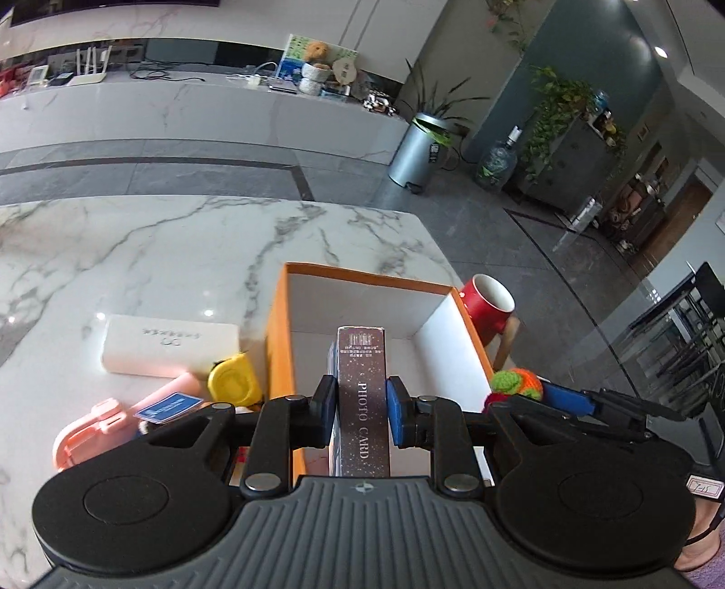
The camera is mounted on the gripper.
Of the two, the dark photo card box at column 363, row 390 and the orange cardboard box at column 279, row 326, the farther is the orange cardboard box.
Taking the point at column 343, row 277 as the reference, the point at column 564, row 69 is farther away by 137.2 cm.
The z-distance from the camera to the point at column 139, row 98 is 108.0 cm.
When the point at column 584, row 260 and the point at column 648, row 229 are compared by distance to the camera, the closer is the point at column 584, row 260.
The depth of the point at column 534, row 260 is 191.3 cm.
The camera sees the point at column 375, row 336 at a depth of 14.7 cm.
